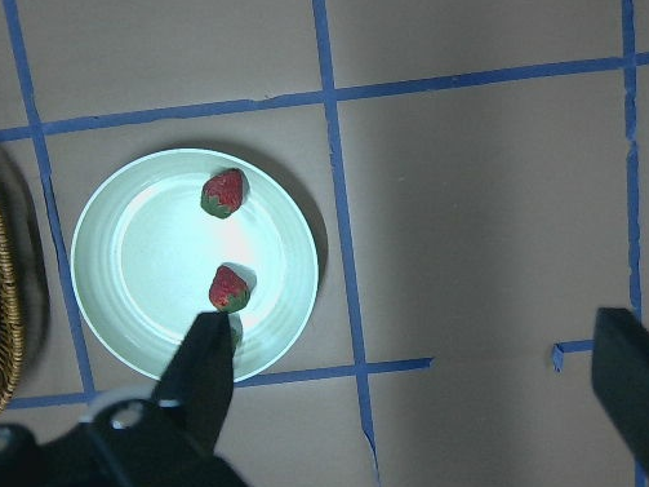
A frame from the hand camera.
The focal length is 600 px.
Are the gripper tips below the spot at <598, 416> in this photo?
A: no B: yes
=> A
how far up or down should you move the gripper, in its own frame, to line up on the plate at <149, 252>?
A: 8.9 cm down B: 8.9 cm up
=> A
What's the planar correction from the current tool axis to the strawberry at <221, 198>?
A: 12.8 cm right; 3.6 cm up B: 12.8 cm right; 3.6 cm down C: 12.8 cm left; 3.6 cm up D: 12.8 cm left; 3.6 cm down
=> D
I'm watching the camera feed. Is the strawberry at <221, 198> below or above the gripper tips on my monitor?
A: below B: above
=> B
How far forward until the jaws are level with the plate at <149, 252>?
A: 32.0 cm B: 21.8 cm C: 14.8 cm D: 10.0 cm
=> A
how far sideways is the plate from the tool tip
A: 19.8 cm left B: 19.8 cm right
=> A
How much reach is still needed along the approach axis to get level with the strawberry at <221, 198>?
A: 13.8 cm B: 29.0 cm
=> B
